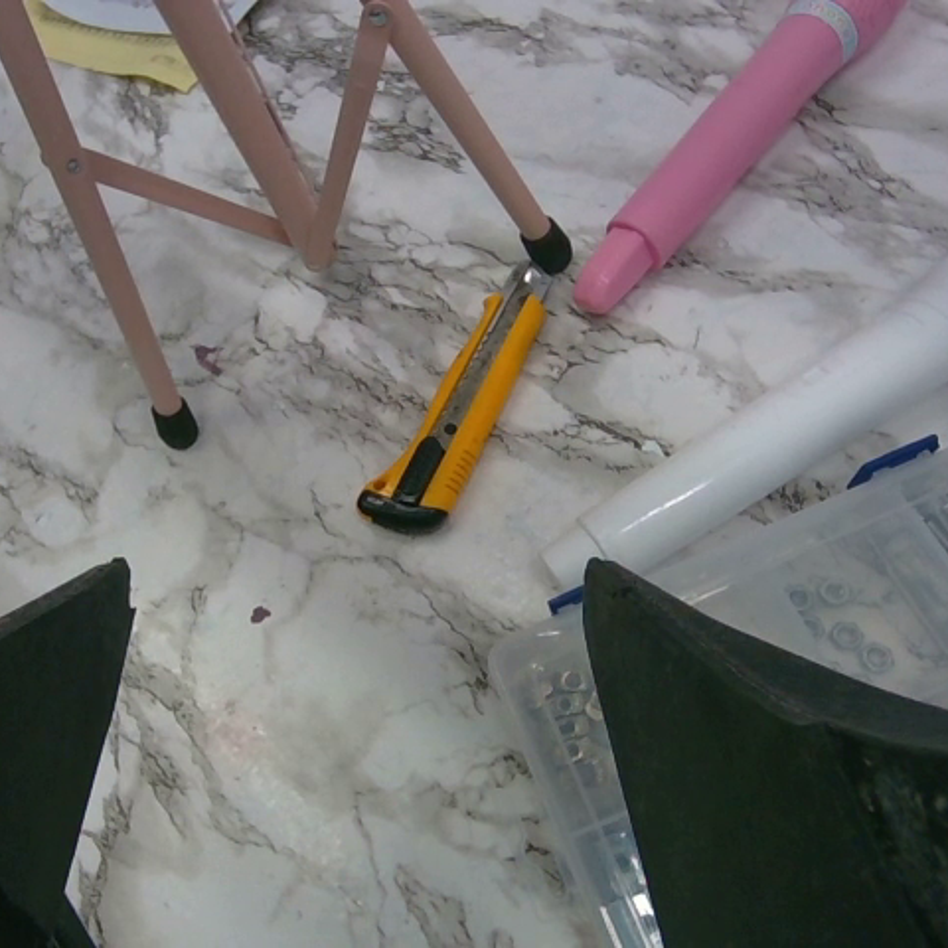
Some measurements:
- the white microphone at pixel (941, 330) sideways correction: 21.1cm right
- side offset the tripod at pixel (305, 216): 2.9cm left
- axial distance tip to the tripod at pixel (305, 216): 24.4cm
